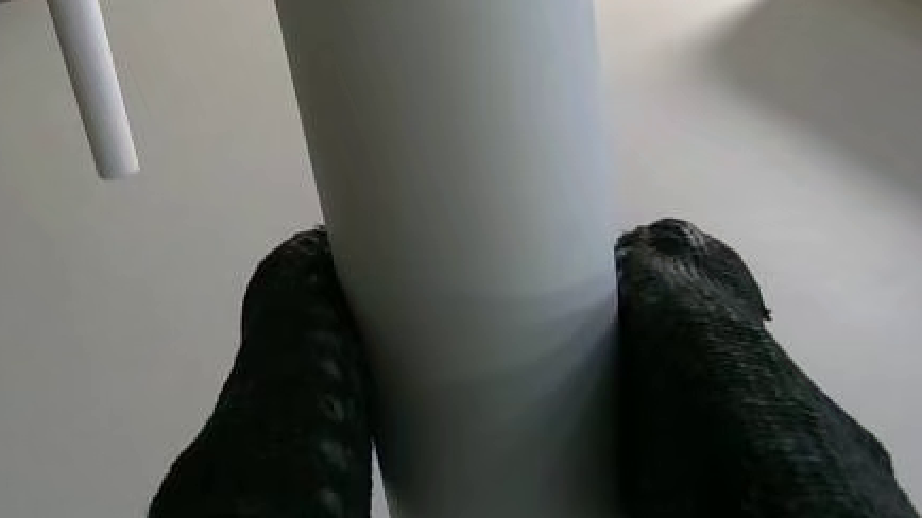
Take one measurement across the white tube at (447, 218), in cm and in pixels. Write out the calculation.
Real size ~ 2.4 cm
Opposite edges: (331, 229), (610, 203)
Size in pixels = sqrt((610 - 331)**2 + (229 - 203)**2) = 280 px
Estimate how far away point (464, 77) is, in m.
0.065
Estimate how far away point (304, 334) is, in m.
0.072
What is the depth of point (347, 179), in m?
0.072
